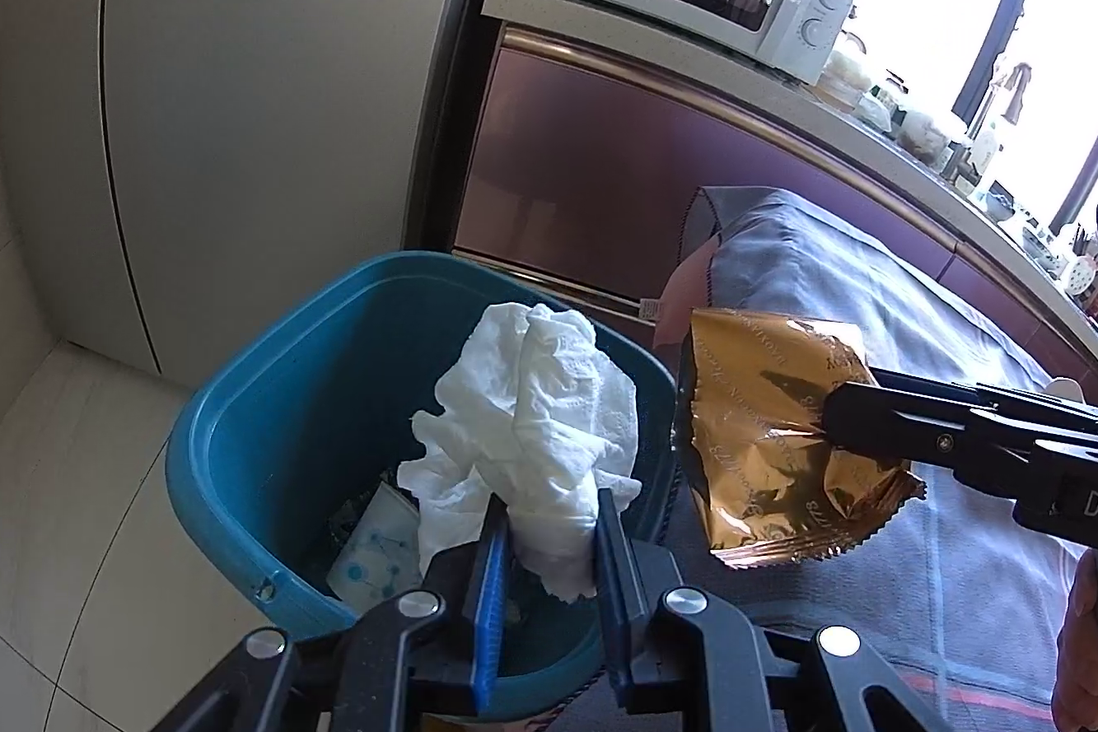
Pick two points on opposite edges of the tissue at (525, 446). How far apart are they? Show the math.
True size ≈ 5.7 cm
Edges: (412, 422), (632, 469)
Size in the image = √((632 − 412)² + (469 − 422)²) = 225 px
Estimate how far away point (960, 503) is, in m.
0.173
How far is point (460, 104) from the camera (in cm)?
57.8
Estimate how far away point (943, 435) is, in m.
0.106
